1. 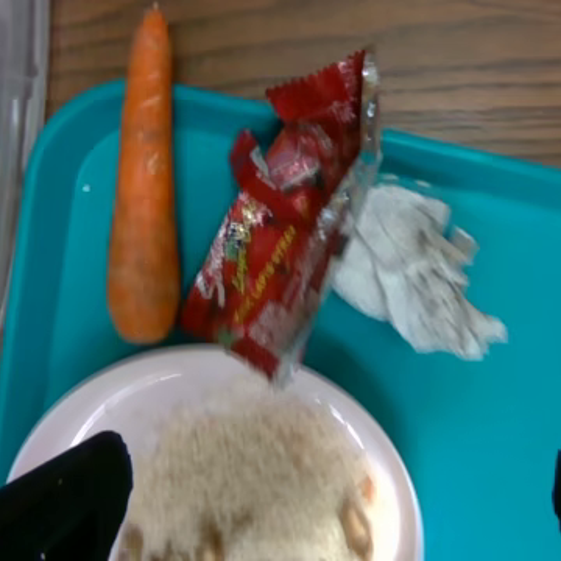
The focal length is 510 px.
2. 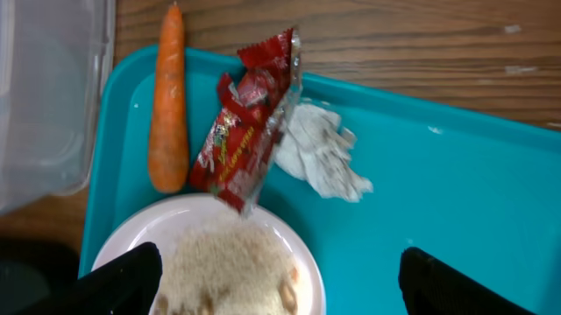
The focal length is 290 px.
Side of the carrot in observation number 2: left.
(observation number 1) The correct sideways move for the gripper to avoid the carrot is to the right.
